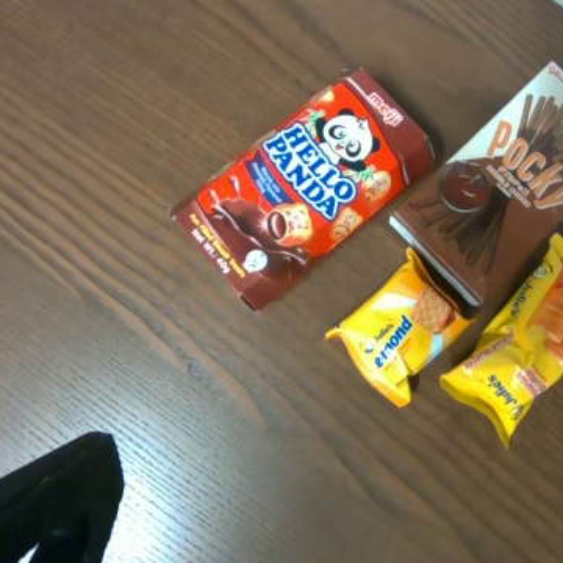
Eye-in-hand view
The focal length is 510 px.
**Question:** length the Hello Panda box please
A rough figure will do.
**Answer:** 139 millimetres

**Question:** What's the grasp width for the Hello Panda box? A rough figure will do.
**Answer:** 73 millimetres

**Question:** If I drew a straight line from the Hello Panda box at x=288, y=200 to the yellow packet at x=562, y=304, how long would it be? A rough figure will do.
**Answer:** 170 millimetres

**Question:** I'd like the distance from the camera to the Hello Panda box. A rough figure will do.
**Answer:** 283 millimetres

